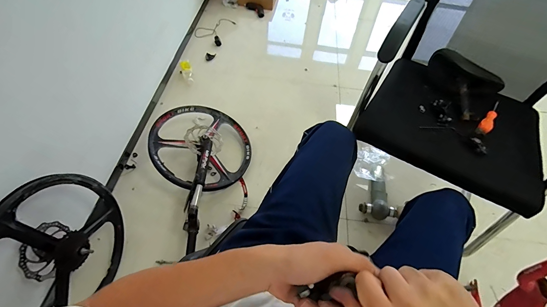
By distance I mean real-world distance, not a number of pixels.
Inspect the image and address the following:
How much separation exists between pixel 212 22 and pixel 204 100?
696 millimetres

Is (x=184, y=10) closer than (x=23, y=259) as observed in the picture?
No

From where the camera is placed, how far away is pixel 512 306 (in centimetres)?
69.2

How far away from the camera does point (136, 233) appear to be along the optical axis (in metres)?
1.060

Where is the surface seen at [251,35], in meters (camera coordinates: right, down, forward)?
(-0.142, -0.773, 1.885)

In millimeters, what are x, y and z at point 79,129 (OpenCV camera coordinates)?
(-647, -79, 965)

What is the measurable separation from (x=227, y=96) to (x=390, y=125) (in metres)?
0.962

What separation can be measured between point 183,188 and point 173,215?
105 mm

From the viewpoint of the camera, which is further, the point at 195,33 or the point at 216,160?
the point at 195,33

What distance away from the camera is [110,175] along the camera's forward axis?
43.37 inches

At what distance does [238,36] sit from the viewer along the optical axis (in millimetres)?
1842

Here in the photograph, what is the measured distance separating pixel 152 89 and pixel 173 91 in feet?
0.467

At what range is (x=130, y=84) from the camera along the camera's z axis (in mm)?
1224

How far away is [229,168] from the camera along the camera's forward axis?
3.893 feet

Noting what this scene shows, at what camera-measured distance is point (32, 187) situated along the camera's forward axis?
0.703 metres

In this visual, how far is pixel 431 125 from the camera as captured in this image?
0.808 m

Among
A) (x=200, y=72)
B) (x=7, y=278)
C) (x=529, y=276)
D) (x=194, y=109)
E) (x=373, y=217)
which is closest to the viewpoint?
(x=529, y=276)

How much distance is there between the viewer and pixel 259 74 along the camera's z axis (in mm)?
1660

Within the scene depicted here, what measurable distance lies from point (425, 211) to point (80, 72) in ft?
3.611

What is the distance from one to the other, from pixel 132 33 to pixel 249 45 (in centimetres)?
80.8

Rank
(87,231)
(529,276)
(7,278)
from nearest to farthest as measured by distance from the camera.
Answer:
(529,276) → (7,278) → (87,231)

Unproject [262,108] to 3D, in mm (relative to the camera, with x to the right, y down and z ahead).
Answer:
(-57, -235, 1502)

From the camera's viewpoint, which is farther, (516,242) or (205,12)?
(205,12)
